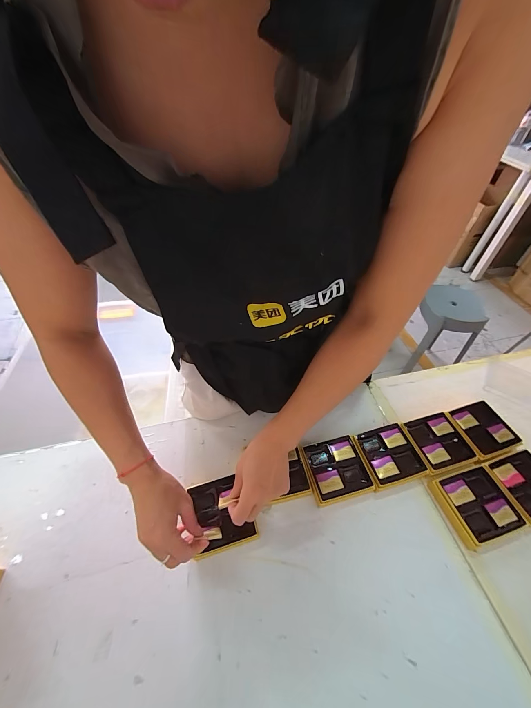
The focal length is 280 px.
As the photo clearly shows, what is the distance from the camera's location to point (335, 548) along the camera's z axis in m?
0.431

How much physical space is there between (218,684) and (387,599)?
0.240 meters

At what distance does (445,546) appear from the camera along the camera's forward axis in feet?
1.411

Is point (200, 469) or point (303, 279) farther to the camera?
point (200, 469)

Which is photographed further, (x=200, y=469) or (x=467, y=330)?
(x=467, y=330)

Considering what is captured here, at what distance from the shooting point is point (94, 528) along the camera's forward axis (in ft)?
1.471

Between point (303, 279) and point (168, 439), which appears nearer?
point (303, 279)

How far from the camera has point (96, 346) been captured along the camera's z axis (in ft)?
1.197

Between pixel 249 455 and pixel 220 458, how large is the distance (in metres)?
0.147

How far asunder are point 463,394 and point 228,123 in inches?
27.48

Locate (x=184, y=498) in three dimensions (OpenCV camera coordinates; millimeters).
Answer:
(-108, 193, 376)

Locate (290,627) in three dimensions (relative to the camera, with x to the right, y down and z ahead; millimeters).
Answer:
(33, 365, 376)

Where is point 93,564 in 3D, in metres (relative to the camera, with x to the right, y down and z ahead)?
(-0.255, 0.312, 0.418)

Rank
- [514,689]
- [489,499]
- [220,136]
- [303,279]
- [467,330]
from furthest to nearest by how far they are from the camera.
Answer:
[467,330] > [489,499] > [514,689] > [303,279] > [220,136]

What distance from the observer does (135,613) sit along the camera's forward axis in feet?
1.256

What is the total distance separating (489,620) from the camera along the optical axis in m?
0.379

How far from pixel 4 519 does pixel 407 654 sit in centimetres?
61.8

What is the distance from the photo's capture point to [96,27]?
132 millimetres

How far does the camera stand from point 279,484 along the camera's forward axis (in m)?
0.392

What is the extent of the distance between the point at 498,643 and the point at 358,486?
238mm

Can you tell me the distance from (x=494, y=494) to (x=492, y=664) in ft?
0.698

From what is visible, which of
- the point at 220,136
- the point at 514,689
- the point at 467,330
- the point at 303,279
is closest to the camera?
the point at 220,136

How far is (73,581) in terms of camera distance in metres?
0.401
